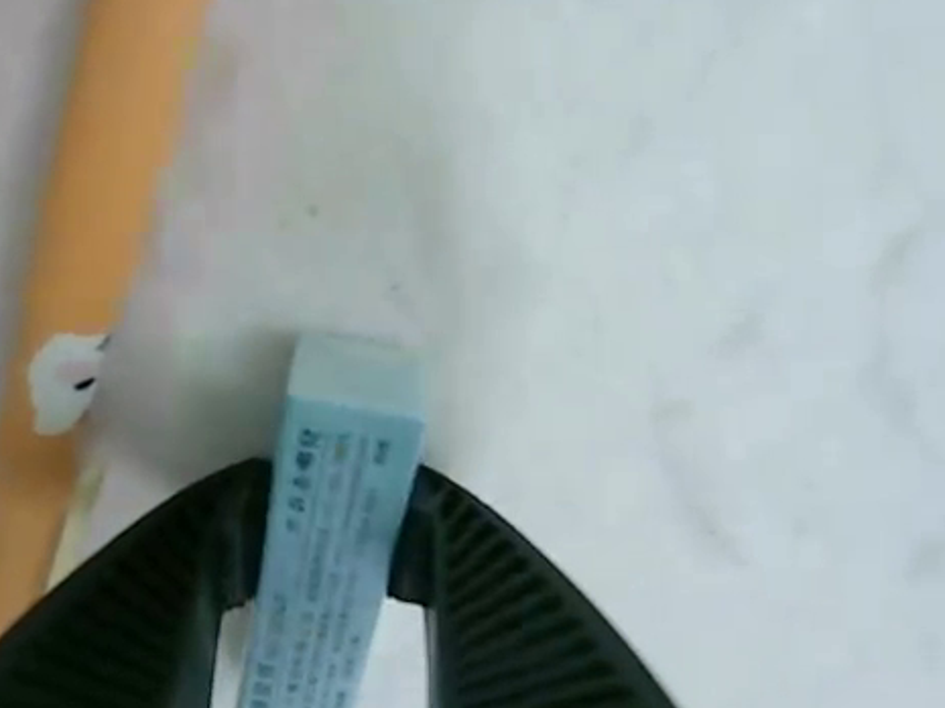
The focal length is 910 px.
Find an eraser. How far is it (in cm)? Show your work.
Location: (322, 554)
Edge pixels: (265, 545), (391, 569)
Apparent span = sqrt((391 - 265)^2 + (569 - 545)^2) = 128 px
Physical span ≈ 1.8 cm
Distance = focal length * physical span / apparent span = 910 * 1.8 / 128 = 12.8 cm
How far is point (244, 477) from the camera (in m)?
0.13
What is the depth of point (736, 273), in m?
0.13
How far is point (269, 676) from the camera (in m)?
0.14
